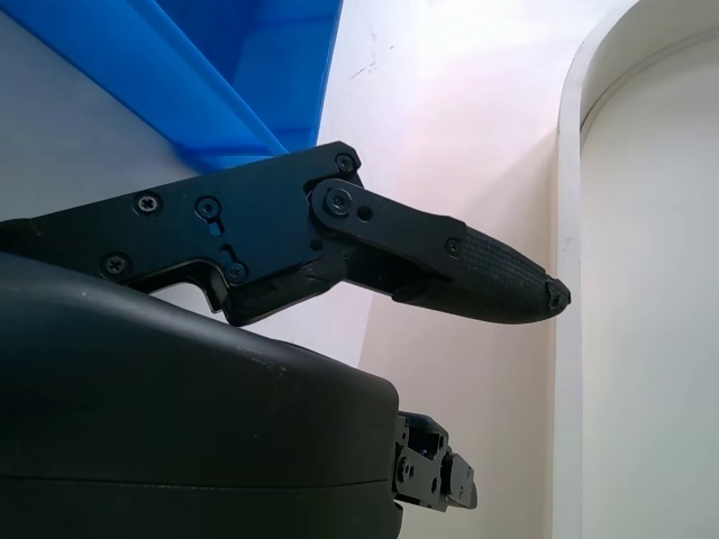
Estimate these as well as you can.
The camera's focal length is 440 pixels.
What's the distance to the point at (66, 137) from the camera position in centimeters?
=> 20.4 centimeters
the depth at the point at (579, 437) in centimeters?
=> 50.1 centimeters
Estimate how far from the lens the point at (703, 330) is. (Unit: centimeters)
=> 60.0 centimeters
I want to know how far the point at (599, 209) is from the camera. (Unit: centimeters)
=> 72.2 centimeters
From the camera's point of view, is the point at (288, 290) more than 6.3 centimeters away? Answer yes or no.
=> yes
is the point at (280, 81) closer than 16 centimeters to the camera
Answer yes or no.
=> no
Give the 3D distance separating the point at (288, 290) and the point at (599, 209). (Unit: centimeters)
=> 75.6 centimeters
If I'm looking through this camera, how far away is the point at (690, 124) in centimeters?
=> 70.1 centimeters
